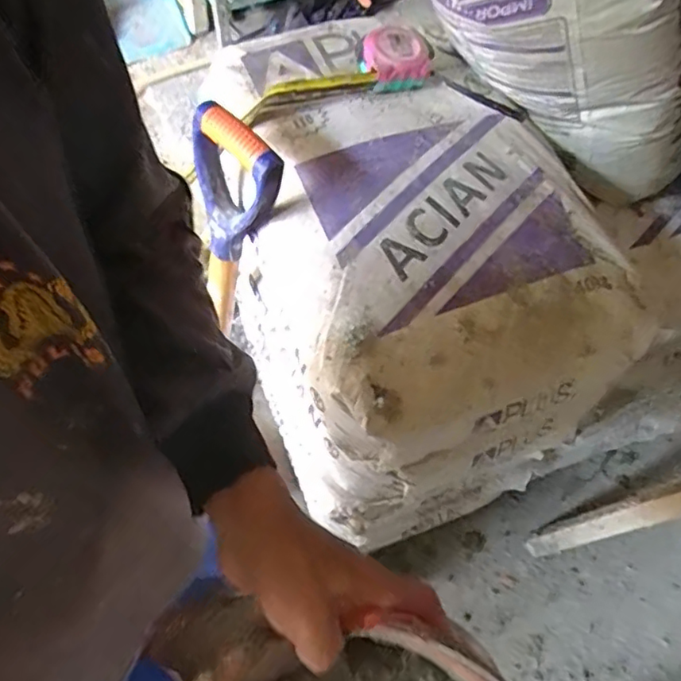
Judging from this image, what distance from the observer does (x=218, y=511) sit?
347 millimetres

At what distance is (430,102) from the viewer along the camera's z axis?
28.41 inches

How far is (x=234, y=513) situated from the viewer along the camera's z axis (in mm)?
335

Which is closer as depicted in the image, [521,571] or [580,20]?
[580,20]

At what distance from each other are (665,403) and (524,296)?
810 mm

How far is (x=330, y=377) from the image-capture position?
602 mm

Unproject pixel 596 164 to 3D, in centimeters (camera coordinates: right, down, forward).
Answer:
(33.7, -23.3, 79.8)

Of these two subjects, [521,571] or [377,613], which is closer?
[377,613]

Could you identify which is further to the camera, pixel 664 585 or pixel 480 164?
pixel 664 585

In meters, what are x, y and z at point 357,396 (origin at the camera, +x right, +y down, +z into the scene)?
(0.017, 0.055, 0.588)

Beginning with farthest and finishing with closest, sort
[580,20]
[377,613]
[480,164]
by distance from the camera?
[480,164], [580,20], [377,613]

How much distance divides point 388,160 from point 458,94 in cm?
13.1

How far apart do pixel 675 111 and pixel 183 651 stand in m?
1.26

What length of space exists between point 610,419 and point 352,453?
0.60 m

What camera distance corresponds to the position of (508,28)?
62.1 cm

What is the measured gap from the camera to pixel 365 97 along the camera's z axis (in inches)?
27.69

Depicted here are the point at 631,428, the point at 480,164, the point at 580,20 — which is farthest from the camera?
the point at 631,428

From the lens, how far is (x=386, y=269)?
24.86 inches

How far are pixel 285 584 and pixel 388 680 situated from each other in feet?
0.50

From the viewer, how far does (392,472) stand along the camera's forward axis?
27.22 inches

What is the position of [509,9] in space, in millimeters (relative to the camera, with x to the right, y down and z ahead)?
(169, -330, 602)

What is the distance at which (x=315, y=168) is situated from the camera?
2.192 feet

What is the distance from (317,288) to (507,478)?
0.65 metres
